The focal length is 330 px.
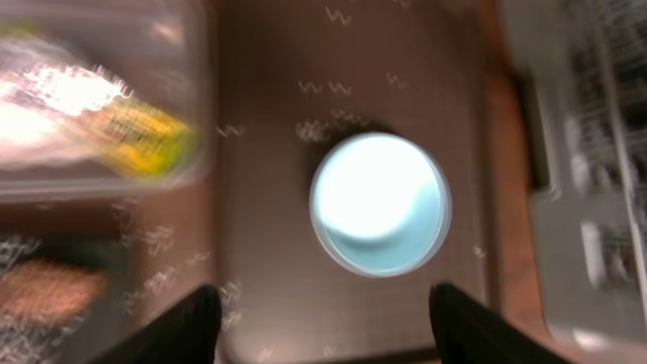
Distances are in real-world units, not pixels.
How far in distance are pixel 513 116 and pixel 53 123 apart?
1.517 ft

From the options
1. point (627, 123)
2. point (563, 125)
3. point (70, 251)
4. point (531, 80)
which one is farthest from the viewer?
point (531, 80)

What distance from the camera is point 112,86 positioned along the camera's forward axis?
0.272m

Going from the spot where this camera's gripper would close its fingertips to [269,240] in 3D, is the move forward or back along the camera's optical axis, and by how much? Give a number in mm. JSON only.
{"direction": "forward", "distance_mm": 207}

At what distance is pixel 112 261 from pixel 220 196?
0.328 ft

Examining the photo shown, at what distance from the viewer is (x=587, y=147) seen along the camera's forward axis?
328 millimetres

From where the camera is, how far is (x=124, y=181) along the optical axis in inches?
10.86

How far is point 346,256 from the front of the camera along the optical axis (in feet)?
1.025

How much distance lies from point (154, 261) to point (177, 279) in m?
0.025

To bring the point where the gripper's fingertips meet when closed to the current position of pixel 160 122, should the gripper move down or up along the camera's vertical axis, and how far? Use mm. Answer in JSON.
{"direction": "up", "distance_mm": 85}

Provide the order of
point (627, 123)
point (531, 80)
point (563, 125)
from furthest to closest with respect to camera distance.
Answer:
point (531, 80)
point (563, 125)
point (627, 123)

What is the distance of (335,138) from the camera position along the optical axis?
329mm

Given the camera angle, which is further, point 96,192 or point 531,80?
point 531,80

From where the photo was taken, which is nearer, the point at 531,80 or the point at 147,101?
the point at 147,101

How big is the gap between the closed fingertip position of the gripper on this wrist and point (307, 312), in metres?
0.228

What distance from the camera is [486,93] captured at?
1.267 ft

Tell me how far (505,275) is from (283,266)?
253 millimetres

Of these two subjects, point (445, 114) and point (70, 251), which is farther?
point (445, 114)

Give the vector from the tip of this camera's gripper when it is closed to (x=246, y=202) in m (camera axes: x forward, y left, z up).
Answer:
(0.204, 0.072, 0.015)

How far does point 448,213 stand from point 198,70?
0.946ft

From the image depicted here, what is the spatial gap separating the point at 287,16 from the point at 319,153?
0.142 meters

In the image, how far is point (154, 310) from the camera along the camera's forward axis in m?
0.273

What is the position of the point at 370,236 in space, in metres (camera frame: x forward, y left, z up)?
(0.328, -0.044, -0.054)

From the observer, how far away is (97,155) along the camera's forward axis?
0.270 meters

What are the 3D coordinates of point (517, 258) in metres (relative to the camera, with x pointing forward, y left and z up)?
(0.377, -0.221, -0.088)

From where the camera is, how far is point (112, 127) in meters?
0.267

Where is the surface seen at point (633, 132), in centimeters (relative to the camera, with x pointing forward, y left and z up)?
(29.5, -27.9, 4.5)
